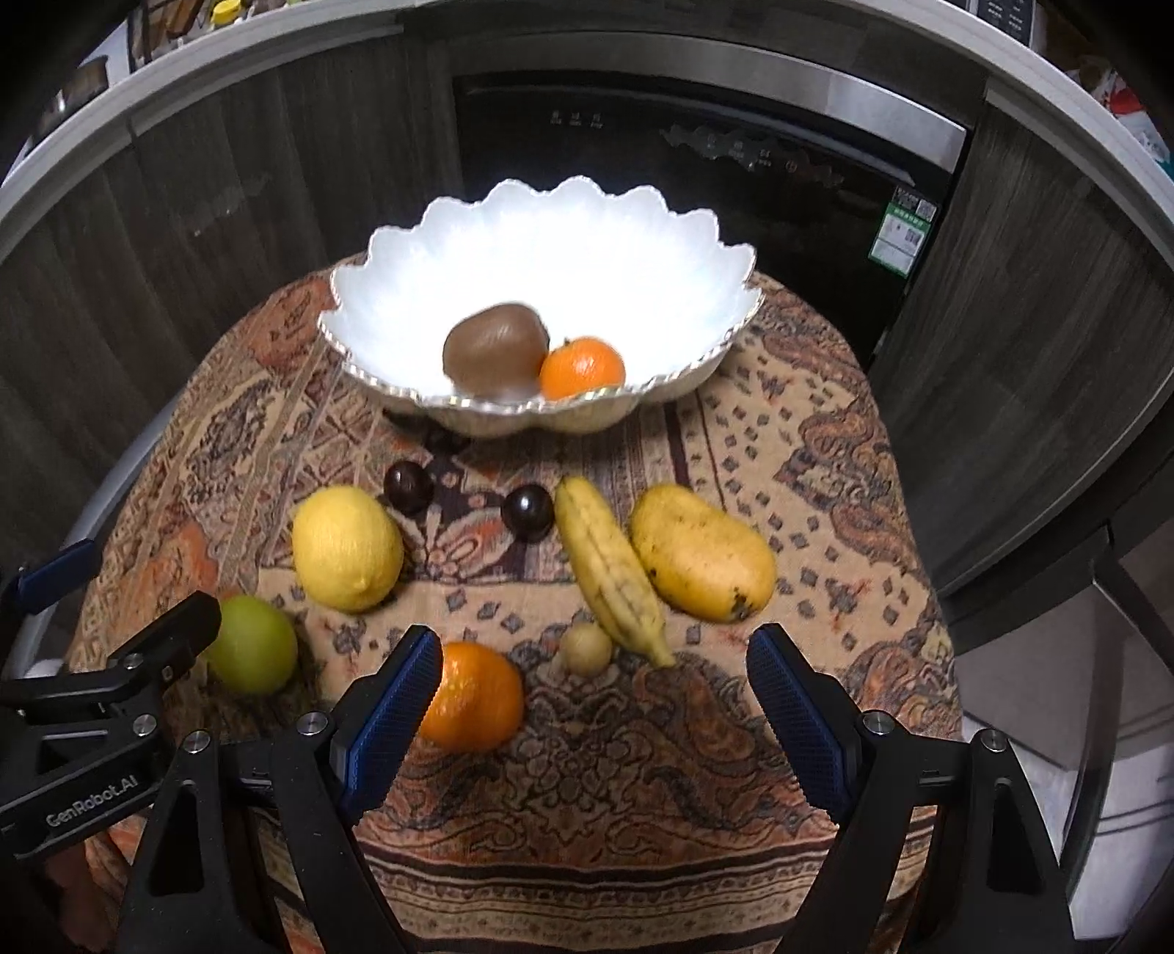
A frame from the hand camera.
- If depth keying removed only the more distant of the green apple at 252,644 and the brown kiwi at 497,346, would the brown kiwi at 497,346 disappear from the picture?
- Yes
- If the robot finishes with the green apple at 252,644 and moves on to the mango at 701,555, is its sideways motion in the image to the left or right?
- Right
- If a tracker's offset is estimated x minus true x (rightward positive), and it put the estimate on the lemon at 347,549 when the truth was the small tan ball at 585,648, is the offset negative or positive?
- Negative
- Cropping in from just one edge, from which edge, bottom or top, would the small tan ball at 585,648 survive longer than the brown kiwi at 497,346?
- Top
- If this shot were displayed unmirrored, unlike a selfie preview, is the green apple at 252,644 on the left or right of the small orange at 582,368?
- Left
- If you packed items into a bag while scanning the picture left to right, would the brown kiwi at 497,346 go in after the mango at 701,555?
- No
